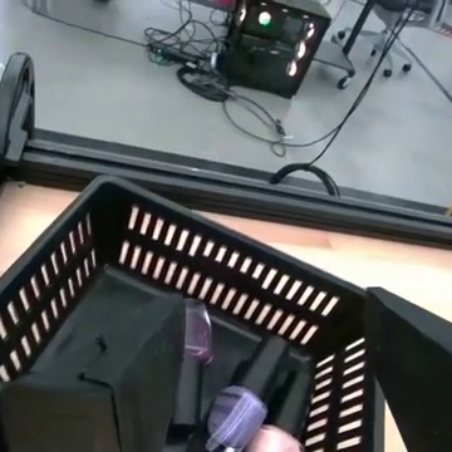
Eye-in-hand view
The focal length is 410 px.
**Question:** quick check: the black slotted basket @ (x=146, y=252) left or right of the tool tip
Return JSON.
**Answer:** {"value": "left"}

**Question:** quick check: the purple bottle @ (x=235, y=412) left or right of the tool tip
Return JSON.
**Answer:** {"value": "left"}

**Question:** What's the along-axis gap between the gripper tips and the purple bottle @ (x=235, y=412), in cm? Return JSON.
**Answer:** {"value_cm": 4.1}

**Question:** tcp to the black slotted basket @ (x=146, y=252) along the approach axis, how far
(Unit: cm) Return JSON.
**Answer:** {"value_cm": 10.6}

